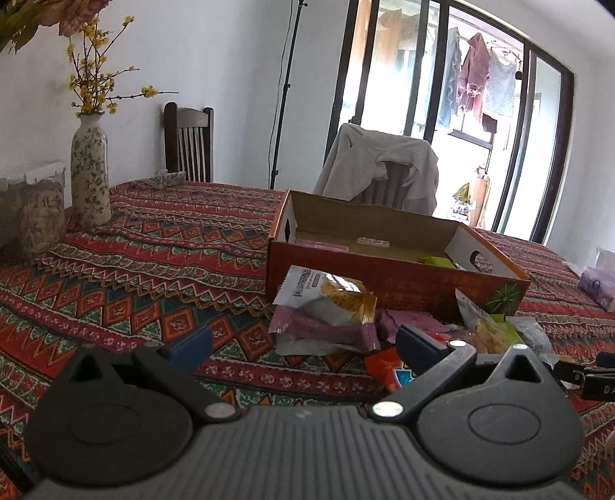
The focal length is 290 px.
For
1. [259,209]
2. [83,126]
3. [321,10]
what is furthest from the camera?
[321,10]

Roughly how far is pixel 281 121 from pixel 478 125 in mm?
3015

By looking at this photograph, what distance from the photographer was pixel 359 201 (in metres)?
1.295

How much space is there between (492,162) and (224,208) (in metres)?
4.167

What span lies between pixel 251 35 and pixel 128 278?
5.734ft

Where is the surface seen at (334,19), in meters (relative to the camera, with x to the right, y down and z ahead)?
(0.203, -1.681, 1.515)

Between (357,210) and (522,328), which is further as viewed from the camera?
(357,210)

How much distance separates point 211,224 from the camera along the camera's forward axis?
0.470 m

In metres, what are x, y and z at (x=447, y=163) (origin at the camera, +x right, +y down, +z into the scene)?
(1.903, -1.247, 3.384)

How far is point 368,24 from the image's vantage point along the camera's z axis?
62.01 inches

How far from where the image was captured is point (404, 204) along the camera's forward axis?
126.4 centimetres

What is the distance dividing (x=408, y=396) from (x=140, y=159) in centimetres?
86.6

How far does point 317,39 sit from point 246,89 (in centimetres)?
62.4

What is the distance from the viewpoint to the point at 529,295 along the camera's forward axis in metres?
0.403

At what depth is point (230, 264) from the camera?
0.359 m

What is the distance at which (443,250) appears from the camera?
1.664ft

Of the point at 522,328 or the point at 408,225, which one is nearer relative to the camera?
the point at 522,328

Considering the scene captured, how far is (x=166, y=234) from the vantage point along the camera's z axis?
1.346ft

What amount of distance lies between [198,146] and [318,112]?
1.083 metres

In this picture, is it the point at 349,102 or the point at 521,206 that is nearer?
the point at 349,102

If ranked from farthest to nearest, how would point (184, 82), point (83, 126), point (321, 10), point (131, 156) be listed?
point (321, 10)
point (184, 82)
point (131, 156)
point (83, 126)

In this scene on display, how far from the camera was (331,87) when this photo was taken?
175.6 cm

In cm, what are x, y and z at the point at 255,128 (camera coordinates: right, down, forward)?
(-34.5, -87.8, 181.3)
